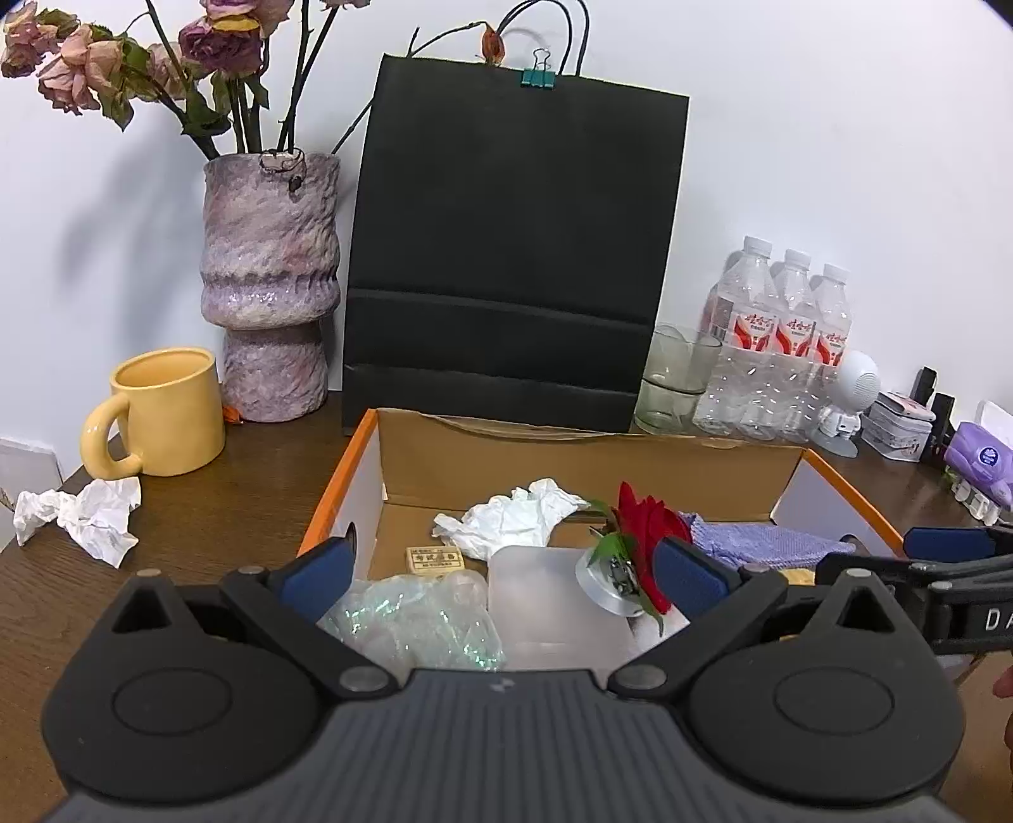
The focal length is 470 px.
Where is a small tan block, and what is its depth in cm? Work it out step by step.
Position in the image: (432, 559)
Endpoints: (406, 563), (464, 560)
Span in the image = sqrt((464 - 406)^2 + (563 - 560)^2) = 58 px
True span ≈ 3.2 cm
Distance = focal length * true span / span in the image = 470 * 3.2 / 58 = 25.9 cm
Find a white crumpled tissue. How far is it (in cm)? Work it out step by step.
Position in the image: (520, 516)
Endpoints: (450, 542), (584, 500)
Span in the image = sqrt((584 - 450)^2 + (542 - 500)^2) = 140 px
True span ≈ 8.3 cm
Distance = focal length * true span / span in the image = 470 * 8.3 / 140 = 27.9 cm
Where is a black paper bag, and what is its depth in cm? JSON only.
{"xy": [513, 254], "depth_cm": 34.7}
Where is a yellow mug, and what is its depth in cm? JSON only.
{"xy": [165, 415], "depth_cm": 27.9}
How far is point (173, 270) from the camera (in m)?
0.421
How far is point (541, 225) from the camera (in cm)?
33.8
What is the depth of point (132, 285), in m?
0.420
